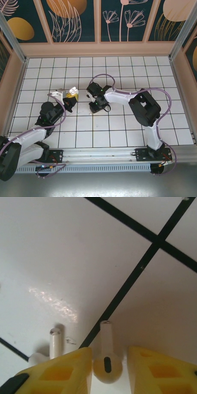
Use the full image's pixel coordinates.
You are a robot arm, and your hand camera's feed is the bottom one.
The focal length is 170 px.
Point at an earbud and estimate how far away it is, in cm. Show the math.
Position in the image: (106, 364)
Edge pixels: (107, 320), (107, 383)
Apparent span = 383 - 320 = 63 px
Physical span: about 3.2 cm
Distance from the camera = focal length * physical span / apparent span = 170 * 3.2 / 63 = 8.6 cm
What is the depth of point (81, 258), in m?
0.083
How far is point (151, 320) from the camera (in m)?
0.084
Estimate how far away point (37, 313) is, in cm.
9.6
